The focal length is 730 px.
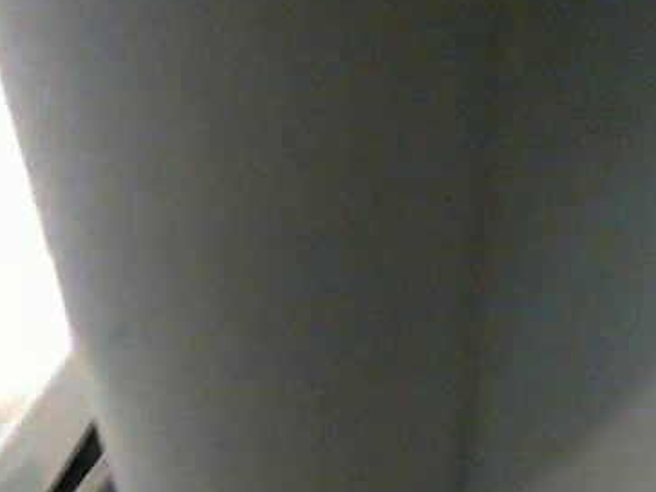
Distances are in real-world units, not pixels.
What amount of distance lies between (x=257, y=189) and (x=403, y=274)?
0.40 inches

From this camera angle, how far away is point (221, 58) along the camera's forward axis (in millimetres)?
41

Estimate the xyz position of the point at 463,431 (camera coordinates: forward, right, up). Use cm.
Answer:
(4.9, 0.9, -1.3)

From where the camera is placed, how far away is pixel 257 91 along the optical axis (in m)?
0.04

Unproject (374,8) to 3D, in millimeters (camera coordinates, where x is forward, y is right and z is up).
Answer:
(39, 3, 13)

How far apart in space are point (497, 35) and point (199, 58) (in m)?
0.02

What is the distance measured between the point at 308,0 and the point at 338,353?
0.02 metres

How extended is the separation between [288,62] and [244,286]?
0.01 metres

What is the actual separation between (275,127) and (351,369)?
1.6 cm

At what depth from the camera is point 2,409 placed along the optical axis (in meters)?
0.19

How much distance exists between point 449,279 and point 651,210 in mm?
12

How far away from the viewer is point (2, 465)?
0.17 meters

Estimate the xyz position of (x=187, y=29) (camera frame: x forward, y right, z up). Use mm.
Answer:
(41, -8, 12)

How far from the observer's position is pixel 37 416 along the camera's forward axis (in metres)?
0.18

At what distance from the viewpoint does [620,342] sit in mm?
46

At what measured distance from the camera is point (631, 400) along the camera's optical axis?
0.05 m

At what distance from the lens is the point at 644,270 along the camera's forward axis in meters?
0.04

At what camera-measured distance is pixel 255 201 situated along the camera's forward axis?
0.04 meters
